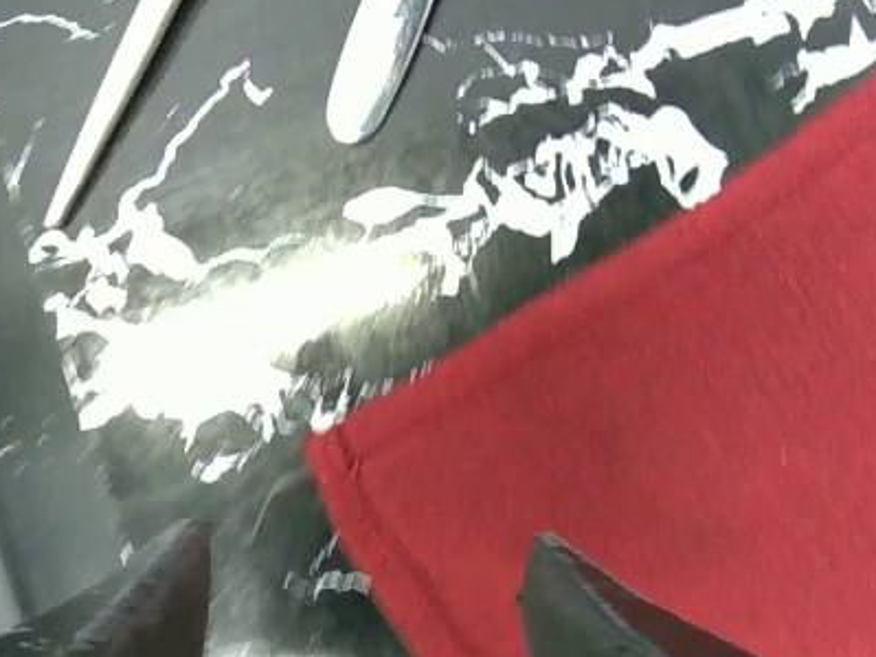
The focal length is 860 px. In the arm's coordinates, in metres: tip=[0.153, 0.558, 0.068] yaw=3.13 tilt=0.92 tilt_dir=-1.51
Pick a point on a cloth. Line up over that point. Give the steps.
Cloth: pixel (784, 414)
Going straight down, the gripper lands at: (381, 534)
Offset right in the image ≈ 0.090 m
Offset up in the image ≈ 0.026 m
Image right, in the arm's axes = (cos(yaw), sin(yaw)) = (cos(3.13), sin(3.13)) = (-1.000, 0.012)
Image up, in the arm's axes = (-sin(yaw), cos(yaw)) = (-0.012, -1.000)
Move = offset right * image right + offset up * image up = 0.090 * (-1.000, 0.012) + 0.026 * (-0.012, -1.000) = (-0.090, -0.025) m
Goal = tip + move = (0.153, 0.558) + (-0.090, -0.025) = (0.063, 0.533) m
Distance to move = sqrt((-0.090)^2 + (-0.025)^2) = 0.093 m
Lined up before the move (within 0.02 m)? 0.093 >= 0.02, so no
